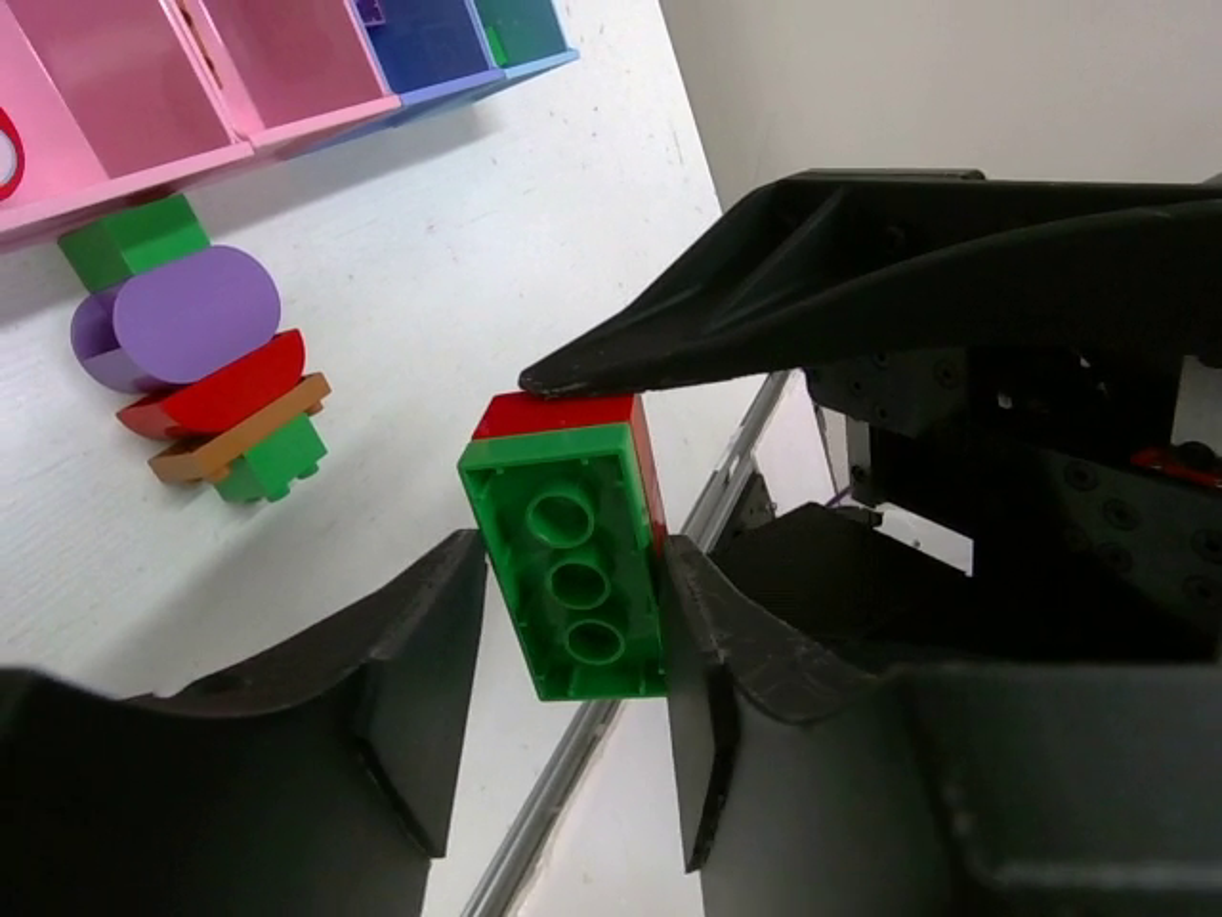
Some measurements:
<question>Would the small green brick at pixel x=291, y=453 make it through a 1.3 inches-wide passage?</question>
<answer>Yes.</answer>
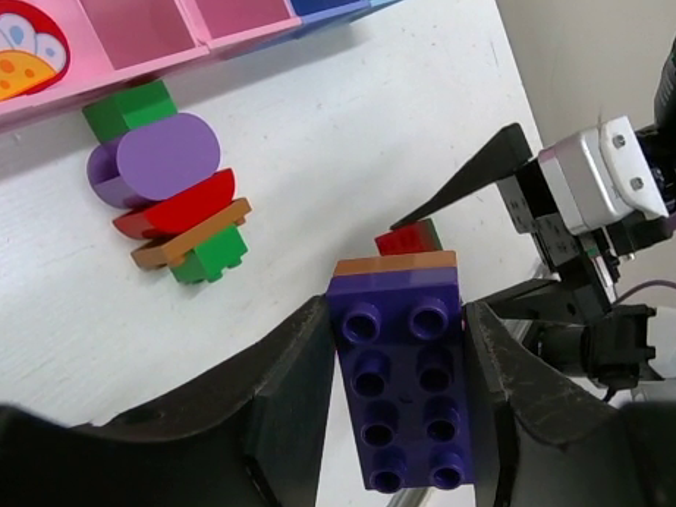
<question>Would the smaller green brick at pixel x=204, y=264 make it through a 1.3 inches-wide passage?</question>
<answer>Yes.</answer>
